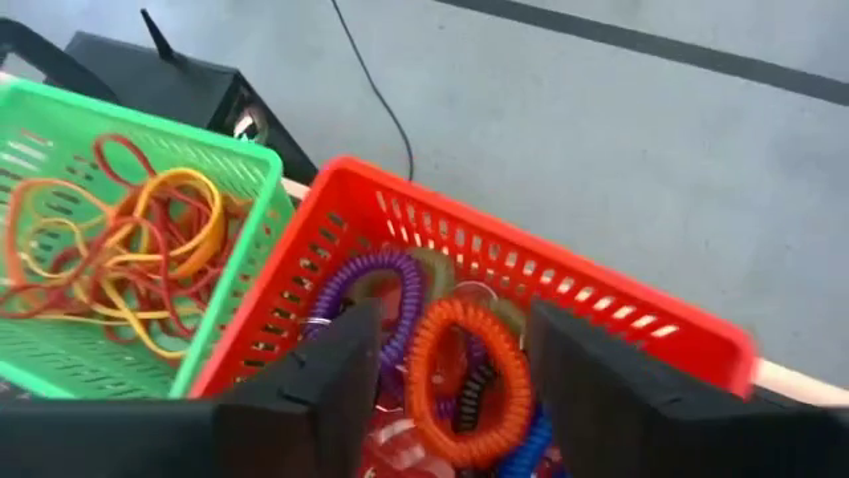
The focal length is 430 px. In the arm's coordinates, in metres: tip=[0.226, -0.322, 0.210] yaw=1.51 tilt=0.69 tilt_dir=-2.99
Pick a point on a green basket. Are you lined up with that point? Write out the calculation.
Green basket: pixel (256, 214)
Going straight down, the gripper lands at: (474, 336)
Offset right in the image ≈ -0.078 m
Offset up in the image ≈ 0.043 m
Image right, in the arm's axes = (cos(yaw), sin(yaw)) = (cos(1.51), sin(1.51)) = (0.061, 0.998)
Image up, in the arm's axes = (-sin(yaw), cos(yaw)) = (-0.998, 0.061)
Move = offset right * image right + offset up * image up = -0.078 * (0.061, 0.998) + 0.043 * (-0.998, 0.061) = (-0.048, -0.075) m
Goal = tip + move = (0.226, -0.322) + (-0.048, -0.075) = (0.178, -0.397) m
Length of the move = sqrt((-0.048)^2 + (-0.075)^2) = 0.089 m
Lined up (within 0.02 m)? 0.089 >= 0.02, so no
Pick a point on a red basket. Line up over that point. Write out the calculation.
Red basket: pixel (397, 218)
Going straight down, the gripper lands at: (474, 336)
Offset right in the image ≈ -0.029 m
Offset up in the image ≈ 0.047 m
Image right, in the arm's axes = (cos(yaw), sin(yaw)) = (cos(1.51), sin(1.51)) = (0.061, 0.998)
Image up, in the arm's axes = (-sin(yaw), cos(yaw)) = (-0.998, 0.061)
Move = offset right * image right + offset up * image up = -0.029 * (0.061, 0.998) + 0.047 * (-0.998, 0.061) = (-0.049, -0.026) m
Goal = tip + move = (0.226, -0.322) + (-0.049, -0.026) = (0.177, -0.348) m
Length of the move = sqrt((-0.049)^2 + (-0.026)^2) = 0.055 m
Lined up already (within 0.02 m)? 0.055 >= 0.02, so no
